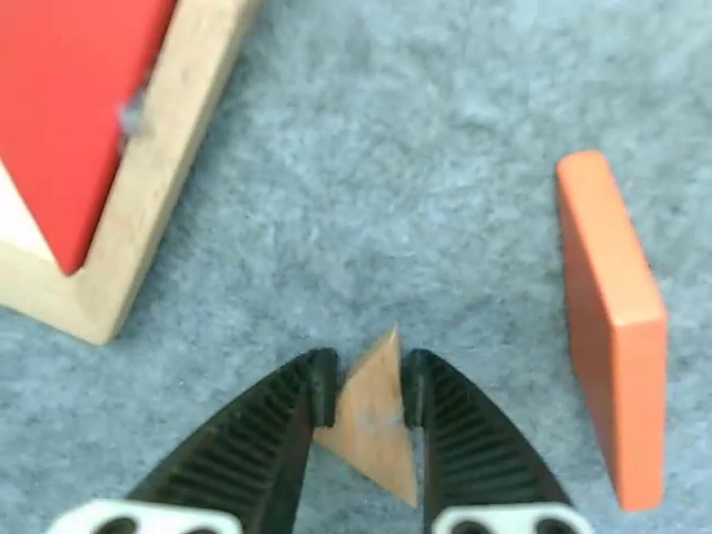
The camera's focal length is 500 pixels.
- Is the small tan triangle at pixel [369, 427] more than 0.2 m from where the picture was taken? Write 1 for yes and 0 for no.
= 0
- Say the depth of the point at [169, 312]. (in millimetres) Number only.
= 114
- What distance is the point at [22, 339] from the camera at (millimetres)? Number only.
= 118
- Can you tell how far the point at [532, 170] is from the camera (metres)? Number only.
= 0.100
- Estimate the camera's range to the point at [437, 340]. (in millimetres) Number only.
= 117
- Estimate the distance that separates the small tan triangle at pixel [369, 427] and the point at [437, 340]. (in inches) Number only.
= 1.0
